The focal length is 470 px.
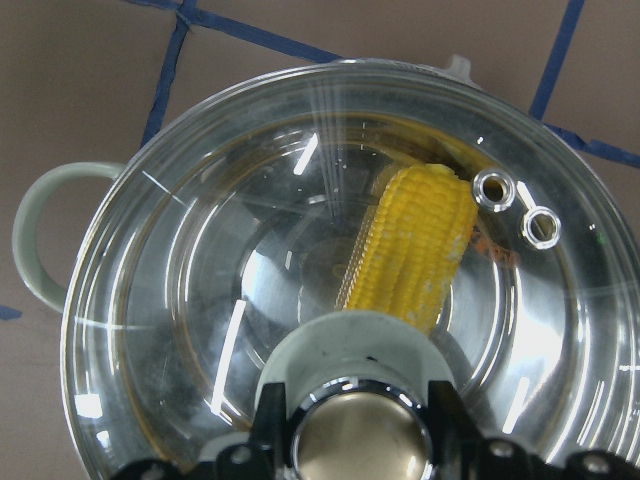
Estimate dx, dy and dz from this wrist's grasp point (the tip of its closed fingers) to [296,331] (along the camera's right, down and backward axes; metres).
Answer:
(-0.021, -0.026, 0.000)

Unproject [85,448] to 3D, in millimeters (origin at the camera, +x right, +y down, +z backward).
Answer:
(-98, 86, -192)

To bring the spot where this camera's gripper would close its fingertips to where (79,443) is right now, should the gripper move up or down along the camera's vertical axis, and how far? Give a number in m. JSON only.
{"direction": "down", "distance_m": 0.026}

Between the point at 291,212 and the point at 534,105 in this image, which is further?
the point at 534,105

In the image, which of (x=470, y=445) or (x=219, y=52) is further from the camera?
(x=219, y=52)

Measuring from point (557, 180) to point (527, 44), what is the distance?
0.516ft

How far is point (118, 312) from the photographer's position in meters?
0.204

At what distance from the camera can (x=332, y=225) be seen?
28.6cm

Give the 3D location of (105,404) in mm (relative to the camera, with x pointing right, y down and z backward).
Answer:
(-94, 71, -201)

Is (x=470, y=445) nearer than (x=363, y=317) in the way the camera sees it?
Yes

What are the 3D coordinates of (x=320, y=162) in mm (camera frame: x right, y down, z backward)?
(-1, -42, -250)

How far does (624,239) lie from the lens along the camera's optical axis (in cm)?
19.1

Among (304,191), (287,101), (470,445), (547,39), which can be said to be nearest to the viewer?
(470,445)

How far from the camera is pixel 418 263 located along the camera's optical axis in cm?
22.8

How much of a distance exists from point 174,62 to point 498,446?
0.297 meters

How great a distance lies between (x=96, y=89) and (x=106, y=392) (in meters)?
0.211

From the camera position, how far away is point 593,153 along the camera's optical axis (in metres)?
0.314

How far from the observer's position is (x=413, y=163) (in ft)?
0.778

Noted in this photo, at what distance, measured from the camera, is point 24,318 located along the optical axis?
0.336 meters

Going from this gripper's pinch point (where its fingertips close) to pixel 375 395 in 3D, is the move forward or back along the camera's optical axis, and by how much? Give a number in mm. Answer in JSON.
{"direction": "back", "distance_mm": 27}

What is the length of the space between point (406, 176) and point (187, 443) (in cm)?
17.1

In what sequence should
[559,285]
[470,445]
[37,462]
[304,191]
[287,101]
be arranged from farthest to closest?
[37,462] → [304,191] → [559,285] → [287,101] → [470,445]

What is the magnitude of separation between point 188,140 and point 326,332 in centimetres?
9.5

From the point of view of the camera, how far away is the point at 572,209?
0.197 meters

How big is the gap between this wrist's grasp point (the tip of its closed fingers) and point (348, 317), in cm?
3.1

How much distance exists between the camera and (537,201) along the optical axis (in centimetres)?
20.3

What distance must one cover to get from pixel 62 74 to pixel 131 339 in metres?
0.207
